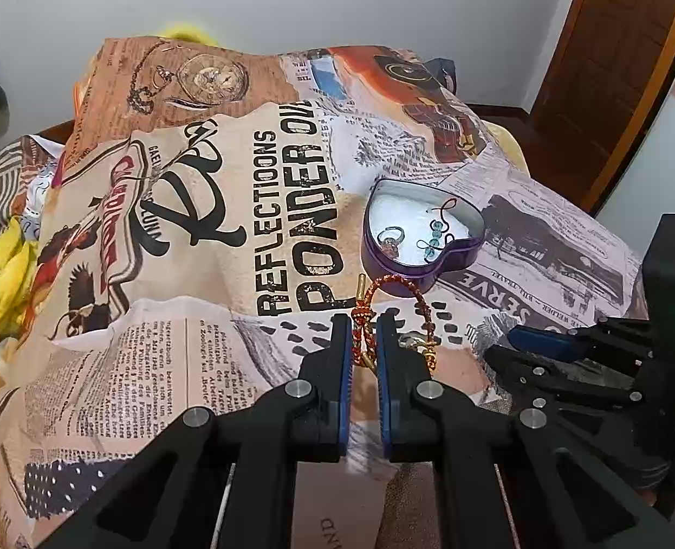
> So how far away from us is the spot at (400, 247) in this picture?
9.4 inches
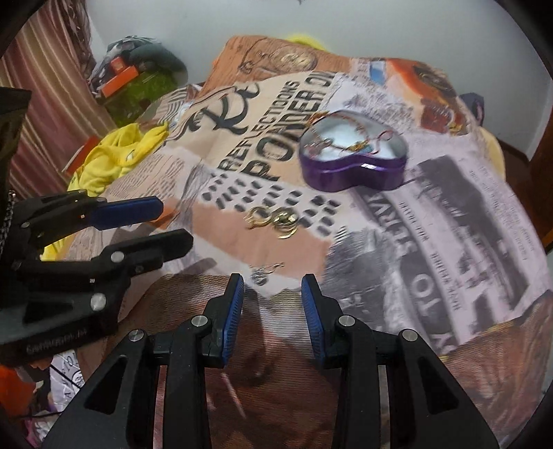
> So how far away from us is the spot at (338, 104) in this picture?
9.5 inches
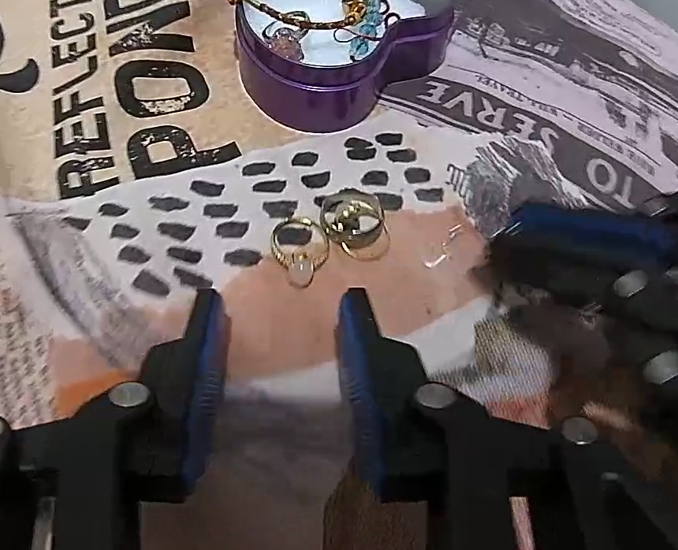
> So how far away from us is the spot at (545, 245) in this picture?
5.3 inches
